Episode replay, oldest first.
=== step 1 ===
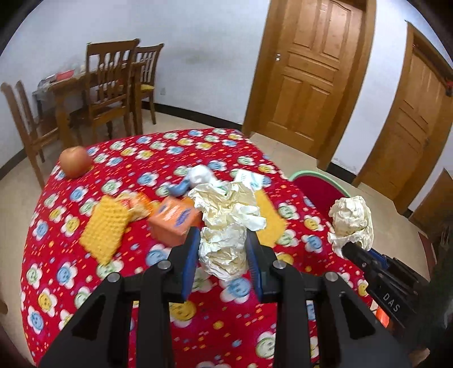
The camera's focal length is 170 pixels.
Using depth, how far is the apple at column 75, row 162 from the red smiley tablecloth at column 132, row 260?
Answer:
about 24.2 centimeters
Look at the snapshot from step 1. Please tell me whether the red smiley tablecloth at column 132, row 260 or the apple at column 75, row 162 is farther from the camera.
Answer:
the apple
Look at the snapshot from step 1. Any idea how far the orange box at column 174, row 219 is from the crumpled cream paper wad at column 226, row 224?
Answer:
about 9.7 centimeters
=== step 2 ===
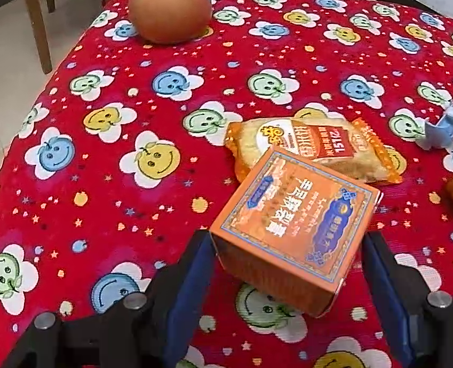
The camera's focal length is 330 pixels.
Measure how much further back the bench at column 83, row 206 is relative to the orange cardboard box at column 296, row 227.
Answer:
about 7.3 centimeters
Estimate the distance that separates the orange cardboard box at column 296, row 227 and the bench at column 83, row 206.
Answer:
about 13.1 centimeters
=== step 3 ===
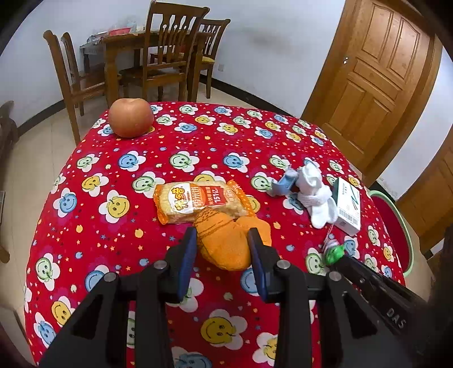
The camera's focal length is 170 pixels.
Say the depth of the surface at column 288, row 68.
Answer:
about 130.5 centimeters
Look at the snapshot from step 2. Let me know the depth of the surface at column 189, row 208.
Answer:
about 18.1 centimeters
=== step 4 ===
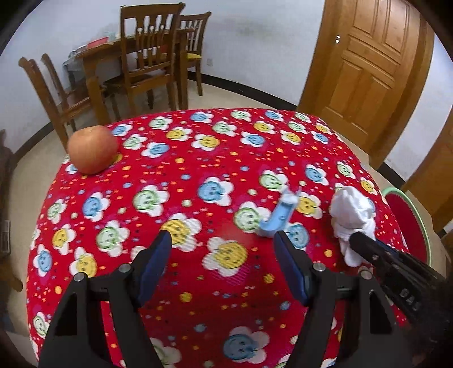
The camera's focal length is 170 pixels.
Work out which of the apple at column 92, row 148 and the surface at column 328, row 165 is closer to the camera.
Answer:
the apple at column 92, row 148
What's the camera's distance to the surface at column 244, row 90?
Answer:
about 166.1 centimeters
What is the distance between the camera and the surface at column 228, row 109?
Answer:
about 31.1 centimeters
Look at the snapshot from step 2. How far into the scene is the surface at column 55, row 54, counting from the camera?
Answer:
about 123.7 centimeters
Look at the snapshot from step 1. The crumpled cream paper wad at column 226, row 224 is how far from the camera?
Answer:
about 11.8 centimeters
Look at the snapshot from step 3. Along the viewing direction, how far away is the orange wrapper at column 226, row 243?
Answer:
about 10.7 centimeters
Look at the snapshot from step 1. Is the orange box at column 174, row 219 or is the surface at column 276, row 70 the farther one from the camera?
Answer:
the surface at column 276, row 70
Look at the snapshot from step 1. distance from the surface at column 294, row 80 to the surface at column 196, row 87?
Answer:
about 104.9 centimeters
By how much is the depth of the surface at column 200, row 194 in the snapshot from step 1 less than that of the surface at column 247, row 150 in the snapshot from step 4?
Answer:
10.6 centimeters
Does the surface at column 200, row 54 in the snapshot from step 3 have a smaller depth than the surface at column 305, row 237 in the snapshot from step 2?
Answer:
no
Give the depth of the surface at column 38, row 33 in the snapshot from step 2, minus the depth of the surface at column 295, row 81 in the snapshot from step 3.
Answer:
-31.0 centimeters
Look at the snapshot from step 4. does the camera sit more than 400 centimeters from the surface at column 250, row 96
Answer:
no
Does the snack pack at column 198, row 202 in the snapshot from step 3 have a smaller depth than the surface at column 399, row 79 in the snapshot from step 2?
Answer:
yes
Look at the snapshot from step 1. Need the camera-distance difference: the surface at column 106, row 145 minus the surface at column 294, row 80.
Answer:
about -106.0 centimeters
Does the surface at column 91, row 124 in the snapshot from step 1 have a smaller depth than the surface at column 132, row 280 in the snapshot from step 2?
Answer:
no
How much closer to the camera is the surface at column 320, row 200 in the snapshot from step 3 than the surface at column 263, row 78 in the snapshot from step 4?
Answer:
127.0 centimeters
